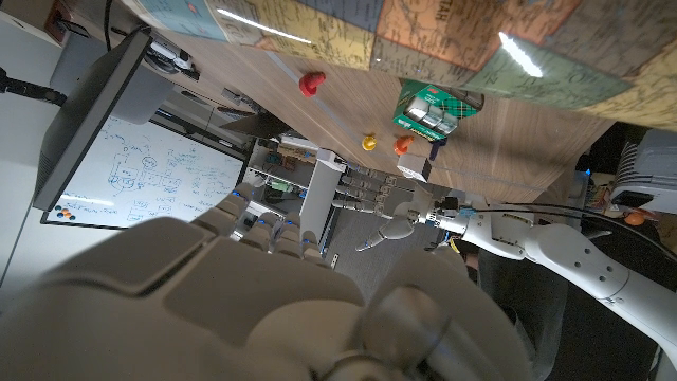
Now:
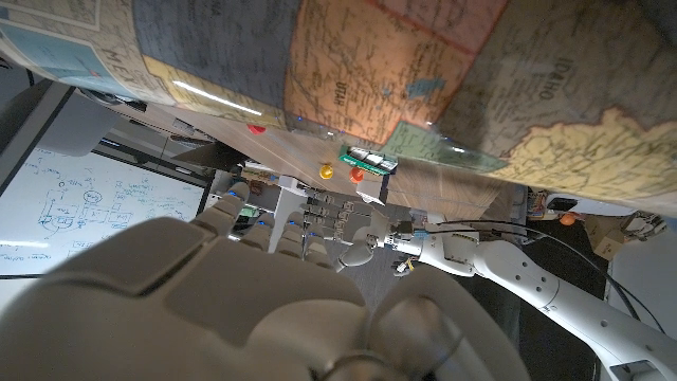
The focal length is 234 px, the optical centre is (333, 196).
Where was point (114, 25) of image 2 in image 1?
out of view
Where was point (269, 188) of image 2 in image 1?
[303, 165]
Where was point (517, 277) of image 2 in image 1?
[577, 264]
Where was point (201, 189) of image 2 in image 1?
[240, 162]
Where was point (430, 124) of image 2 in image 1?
[544, 37]
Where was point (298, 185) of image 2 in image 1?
[336, 159]
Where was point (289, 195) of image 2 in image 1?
[325, 170]
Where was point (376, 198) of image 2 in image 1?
[418, 173]
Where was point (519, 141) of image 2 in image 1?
[658, 51]
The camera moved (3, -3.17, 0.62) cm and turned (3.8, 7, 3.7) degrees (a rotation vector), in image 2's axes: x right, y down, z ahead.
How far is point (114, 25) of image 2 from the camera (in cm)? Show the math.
Match in image 1: out of view, so can't triangulate
Depth ~ 12.7 cm
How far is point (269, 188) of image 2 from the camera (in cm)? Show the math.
Match in image 1: (303, 165)
Lens distortion: small
With the camera's turn undone = (303, 165) rotated by (-3.8, -7, -3.7) degrees = (272, 183)
Disparity in y = 183 - 188 = -5 px, too small to triangulate
Depth ~ 235.2 cm
